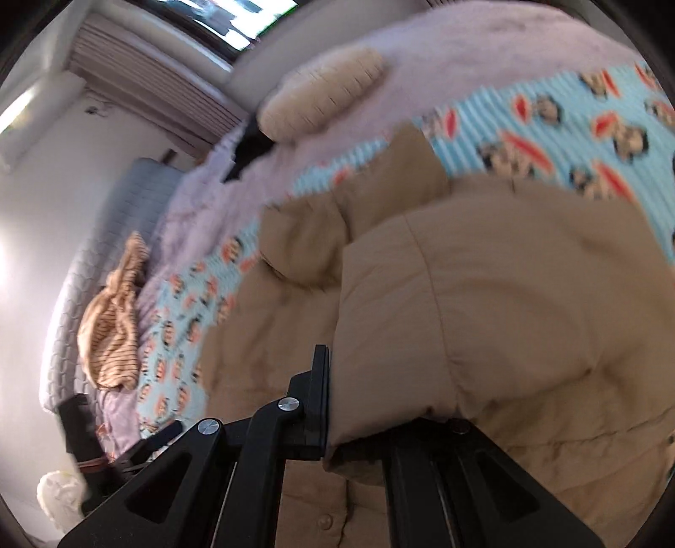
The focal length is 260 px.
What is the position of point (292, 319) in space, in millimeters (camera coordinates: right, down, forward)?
(-39, 32, 260)

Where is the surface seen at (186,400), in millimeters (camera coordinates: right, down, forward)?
(-294, 230, 435)

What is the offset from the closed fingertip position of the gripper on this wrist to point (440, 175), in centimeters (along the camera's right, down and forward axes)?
(9.3, -13.2, 6.3)

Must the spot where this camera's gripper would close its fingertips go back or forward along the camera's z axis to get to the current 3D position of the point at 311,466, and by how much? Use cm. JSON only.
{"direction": "forward", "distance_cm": 6.0}

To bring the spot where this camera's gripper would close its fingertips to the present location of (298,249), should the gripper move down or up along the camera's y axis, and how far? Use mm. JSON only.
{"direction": "up", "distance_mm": 76}

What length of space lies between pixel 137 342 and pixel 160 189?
103.1cm

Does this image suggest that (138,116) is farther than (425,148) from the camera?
Yes

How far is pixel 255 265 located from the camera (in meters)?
0.337

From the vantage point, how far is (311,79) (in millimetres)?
422

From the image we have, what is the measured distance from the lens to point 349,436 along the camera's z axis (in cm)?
6.6

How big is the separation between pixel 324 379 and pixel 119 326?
1036 millimetres

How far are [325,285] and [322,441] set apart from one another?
205mm

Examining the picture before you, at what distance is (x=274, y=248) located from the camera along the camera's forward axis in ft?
0.946

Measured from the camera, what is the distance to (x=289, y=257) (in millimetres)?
275

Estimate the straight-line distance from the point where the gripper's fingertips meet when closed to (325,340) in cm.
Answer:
9.4

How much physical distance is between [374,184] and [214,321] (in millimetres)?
397

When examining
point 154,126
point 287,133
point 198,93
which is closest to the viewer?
point 287,133

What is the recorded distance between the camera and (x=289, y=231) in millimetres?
274

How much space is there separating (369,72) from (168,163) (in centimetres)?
191.1

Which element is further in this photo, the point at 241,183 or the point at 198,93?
the point at 198,93

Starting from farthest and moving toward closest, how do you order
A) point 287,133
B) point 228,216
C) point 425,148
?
point 228,216 → point 287,133 → point 425,148

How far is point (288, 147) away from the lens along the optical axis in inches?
23.19

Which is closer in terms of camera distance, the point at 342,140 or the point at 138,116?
the point at 342,140

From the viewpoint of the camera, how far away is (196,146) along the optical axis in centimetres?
175.2

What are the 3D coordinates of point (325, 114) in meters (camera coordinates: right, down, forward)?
(-0.010, -0.366, 0.458)

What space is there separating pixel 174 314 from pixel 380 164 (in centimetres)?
62.4

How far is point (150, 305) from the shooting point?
80.6 centimetres
